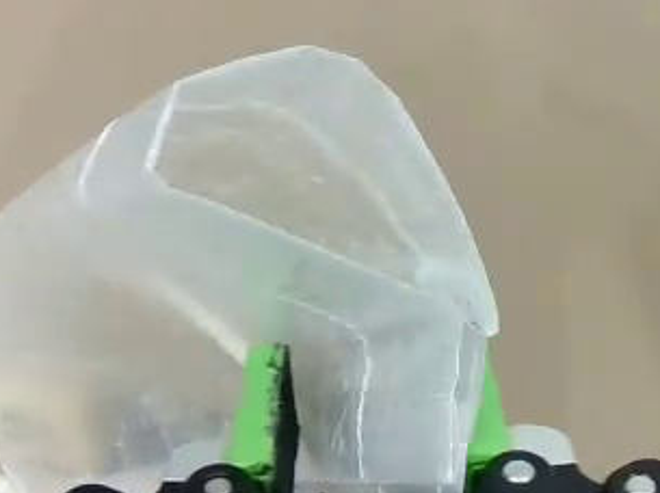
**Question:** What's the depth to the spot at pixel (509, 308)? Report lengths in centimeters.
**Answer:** 42.1 centimeters

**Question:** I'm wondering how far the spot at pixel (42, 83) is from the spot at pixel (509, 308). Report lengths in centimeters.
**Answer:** 27.2 centimeters

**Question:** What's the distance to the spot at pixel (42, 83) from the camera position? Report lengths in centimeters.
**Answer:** 35.8 centimeters

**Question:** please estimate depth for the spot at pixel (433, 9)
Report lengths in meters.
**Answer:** 0.450 meters

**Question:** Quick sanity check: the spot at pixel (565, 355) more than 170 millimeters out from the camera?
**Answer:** yep

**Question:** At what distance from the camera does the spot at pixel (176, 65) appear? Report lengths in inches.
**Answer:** 15.1 inches

